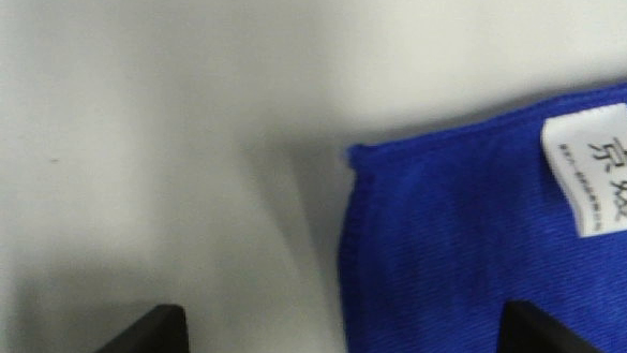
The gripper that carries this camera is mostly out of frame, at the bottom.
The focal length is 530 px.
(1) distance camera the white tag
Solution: about 13.6 cm
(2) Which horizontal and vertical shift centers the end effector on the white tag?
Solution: right 6.6 cm / up 3.5 cm
